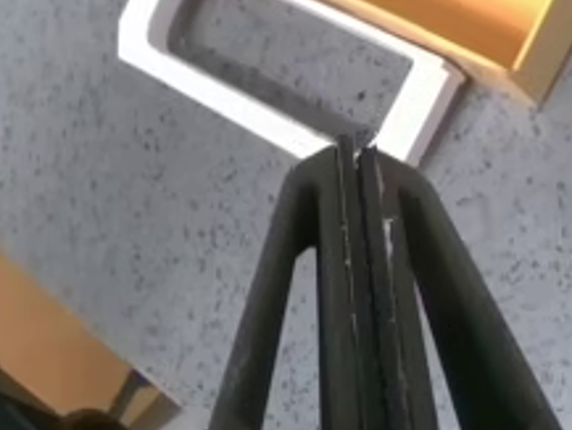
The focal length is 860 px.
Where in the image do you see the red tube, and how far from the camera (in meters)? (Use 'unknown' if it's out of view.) unknown
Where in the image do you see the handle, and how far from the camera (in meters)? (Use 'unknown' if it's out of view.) <288, 46>, 0.377 m
